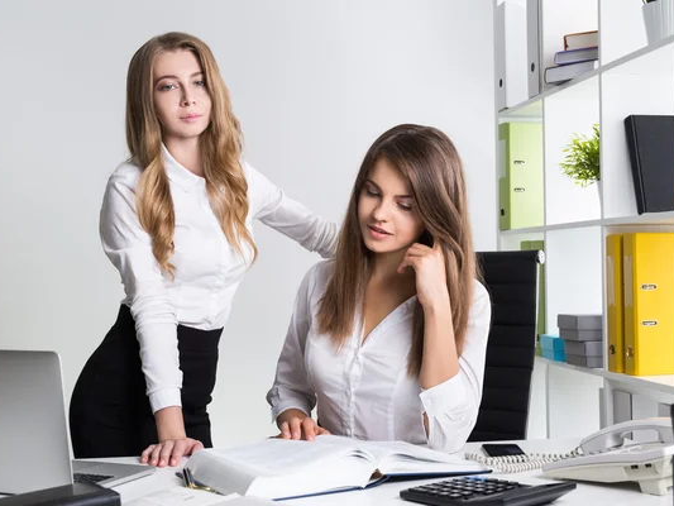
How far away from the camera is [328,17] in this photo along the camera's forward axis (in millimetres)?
4008

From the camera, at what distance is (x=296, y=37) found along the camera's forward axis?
3.97 m

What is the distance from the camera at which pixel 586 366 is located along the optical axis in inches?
112

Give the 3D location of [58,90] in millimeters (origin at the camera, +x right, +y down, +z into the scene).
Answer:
(-1183, -691, 3772)

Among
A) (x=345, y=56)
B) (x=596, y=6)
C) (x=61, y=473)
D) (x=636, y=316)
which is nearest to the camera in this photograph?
(x=61, y=473)

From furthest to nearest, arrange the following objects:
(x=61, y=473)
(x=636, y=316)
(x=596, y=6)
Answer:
1. (x=596, y=6)
2. (x=636, y=316)
3. (x=61, y=473)

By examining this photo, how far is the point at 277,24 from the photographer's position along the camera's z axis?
395 cm

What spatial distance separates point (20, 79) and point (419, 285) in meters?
2.59

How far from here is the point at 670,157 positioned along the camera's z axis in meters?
2.73

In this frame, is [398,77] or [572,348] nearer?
[572,348]

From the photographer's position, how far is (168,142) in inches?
82.1

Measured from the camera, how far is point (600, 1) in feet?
8.86

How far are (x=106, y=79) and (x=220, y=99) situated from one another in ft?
6.31

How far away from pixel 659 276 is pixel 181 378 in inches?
57.9

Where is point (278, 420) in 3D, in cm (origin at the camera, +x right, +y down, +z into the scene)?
(-13, 36, 192)

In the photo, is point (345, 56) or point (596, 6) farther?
point (345, 56)

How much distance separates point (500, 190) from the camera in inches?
136

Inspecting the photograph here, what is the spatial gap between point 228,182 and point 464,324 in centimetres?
66

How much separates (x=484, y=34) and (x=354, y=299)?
8.49ft

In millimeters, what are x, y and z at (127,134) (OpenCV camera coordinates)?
(-501, -282, 2118)

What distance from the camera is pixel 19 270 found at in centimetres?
375

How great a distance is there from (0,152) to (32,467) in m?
2.84

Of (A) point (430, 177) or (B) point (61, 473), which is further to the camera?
(A) point (430, 177)
